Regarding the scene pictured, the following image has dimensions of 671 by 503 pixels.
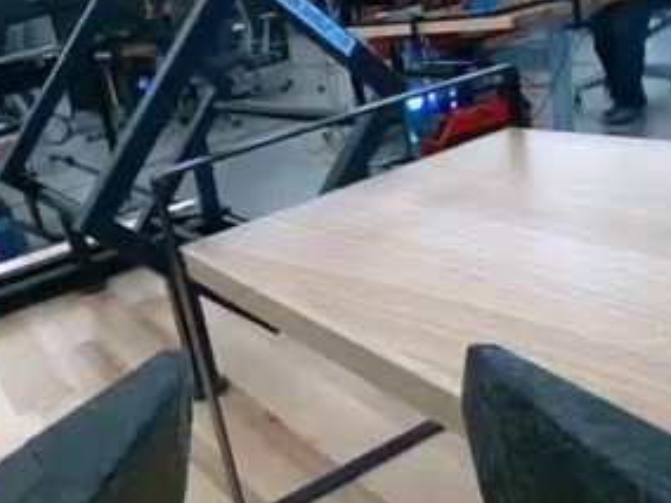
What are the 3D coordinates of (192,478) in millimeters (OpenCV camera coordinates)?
(-76, 120, 399)

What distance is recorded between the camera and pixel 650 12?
315.6cm

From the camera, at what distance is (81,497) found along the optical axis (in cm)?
6.2

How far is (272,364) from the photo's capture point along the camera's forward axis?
50.8 centimetres

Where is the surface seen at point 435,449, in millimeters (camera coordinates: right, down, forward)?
(49, 99, 386)

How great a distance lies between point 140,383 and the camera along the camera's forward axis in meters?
0.090

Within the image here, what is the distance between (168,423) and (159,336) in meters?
0.520

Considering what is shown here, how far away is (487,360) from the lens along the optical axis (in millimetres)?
103

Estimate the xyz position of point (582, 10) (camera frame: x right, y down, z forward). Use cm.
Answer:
(89.8, -88.5, 290.2)

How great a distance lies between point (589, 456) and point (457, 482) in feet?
0.969

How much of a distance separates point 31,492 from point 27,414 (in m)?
0.488

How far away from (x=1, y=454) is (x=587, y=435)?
1.508 feet

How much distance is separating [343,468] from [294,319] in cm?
12.5

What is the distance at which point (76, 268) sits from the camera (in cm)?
72.5

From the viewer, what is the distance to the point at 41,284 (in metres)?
0.708

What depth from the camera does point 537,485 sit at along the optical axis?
8.7cm

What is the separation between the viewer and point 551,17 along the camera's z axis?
286.1 centimetres
